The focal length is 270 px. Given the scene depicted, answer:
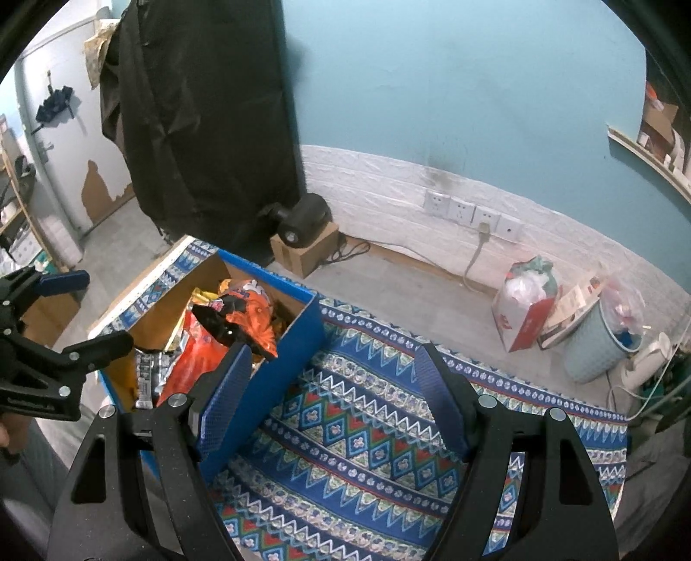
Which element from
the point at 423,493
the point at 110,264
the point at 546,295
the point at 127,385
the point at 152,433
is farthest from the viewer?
the point at 110,264

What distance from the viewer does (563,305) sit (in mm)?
629

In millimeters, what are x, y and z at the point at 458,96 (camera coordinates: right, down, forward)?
(333, -491, 530)

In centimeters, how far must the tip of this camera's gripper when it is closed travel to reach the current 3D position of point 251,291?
20.1

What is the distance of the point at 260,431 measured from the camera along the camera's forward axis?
319mm

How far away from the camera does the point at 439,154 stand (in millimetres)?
686

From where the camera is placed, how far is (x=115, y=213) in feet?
5.782

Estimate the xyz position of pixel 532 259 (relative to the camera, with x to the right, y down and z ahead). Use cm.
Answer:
(59.8, -6.0, 64.2)

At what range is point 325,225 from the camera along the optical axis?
3.521ft

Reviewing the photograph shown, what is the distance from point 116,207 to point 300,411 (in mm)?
2642

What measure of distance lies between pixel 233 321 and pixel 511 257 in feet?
2.813

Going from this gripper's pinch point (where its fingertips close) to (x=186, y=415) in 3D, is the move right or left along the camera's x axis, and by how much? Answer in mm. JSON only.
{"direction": "left", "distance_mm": 48}

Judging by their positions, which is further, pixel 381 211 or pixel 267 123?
pixel 381 211

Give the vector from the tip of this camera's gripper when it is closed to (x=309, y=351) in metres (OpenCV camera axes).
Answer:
(-0.037, 0.068, 0.252)

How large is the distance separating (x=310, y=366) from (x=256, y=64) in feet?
2.781

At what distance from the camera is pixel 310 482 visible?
0.266 m

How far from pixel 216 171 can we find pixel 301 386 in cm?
65.8

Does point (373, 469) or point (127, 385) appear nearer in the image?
point (373, 469)

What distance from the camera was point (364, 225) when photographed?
1.043 metres

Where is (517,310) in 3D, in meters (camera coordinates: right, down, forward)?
(0.507, 0.087, 0.610)

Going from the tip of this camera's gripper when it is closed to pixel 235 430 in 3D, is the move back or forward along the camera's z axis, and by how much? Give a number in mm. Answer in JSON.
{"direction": "forward", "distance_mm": 145}

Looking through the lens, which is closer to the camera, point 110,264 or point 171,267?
point 171,267

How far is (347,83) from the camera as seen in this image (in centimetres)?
66.7

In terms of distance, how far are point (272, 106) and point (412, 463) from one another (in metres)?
0.988

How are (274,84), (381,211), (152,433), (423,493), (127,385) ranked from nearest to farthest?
(152,433) < (423,493) < (127,385) < (274,84) < (381,211)

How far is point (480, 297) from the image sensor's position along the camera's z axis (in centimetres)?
88.9

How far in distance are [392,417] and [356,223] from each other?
846 millimetres
